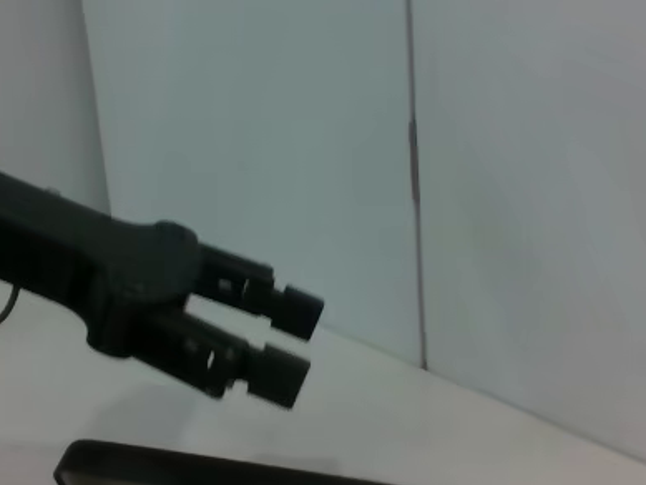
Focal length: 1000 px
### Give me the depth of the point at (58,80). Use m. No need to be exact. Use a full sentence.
Seen from the camera, the point at (58,80) lies at a depth of 0.80 metres.

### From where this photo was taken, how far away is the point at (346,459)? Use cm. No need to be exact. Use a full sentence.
Measured from the camera, the point at (346,459) is 50 centimetres away.

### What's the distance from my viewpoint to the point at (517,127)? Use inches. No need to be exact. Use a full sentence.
In this image, the depth of the point at (517,127) is roughly 19 inches.

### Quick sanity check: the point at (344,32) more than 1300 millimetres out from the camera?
Nope.

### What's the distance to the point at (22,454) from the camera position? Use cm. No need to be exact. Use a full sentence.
The point at (22,454) has a depth from the camera of 51 centimetres.

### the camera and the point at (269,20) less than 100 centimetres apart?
Yep.

